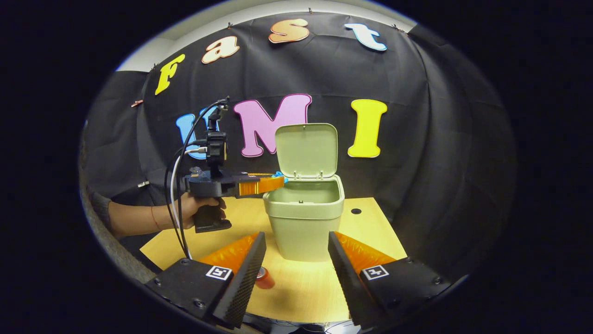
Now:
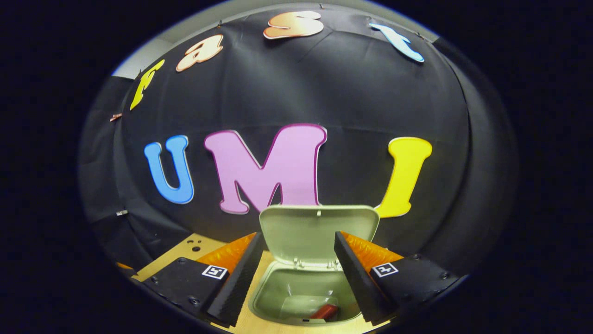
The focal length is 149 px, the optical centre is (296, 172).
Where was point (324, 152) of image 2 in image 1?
[311, 109]
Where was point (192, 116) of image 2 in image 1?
[222, 92]
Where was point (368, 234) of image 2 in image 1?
[333, 140]
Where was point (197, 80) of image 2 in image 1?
[223, 69]
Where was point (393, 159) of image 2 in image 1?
[356, 113]
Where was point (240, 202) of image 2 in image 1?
[257, 146]
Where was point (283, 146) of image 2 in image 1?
[285, 107]
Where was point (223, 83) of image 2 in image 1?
[245, 71]
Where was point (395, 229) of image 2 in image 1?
[372, 170]
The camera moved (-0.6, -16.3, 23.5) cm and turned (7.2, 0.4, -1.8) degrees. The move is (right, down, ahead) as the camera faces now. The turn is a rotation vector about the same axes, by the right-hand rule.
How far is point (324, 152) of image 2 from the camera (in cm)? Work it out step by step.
In image 1: (311, 109)
Lens distortion: too large to triangulate
Estimated depth ≈ 36.4 cm
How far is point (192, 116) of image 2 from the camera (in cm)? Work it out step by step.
In image 1: (222, 92)
Lens distortion: too large to triangulate
Estimated depth ≈ 35.5 cm
